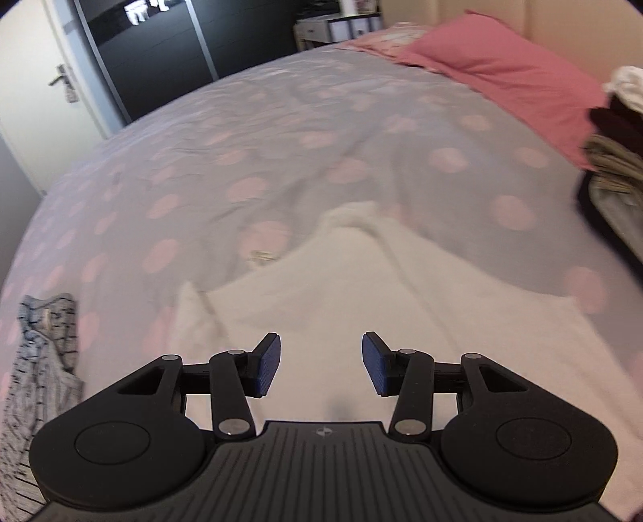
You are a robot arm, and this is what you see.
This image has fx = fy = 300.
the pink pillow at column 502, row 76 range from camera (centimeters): 55.3
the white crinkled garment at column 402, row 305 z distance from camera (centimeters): 30.1
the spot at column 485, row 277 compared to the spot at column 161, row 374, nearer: spot at column 161, row 374
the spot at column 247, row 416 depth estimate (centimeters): 6.4
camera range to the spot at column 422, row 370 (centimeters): 8.7
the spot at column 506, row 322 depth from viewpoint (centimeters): 26.4
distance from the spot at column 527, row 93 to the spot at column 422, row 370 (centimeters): 76.1
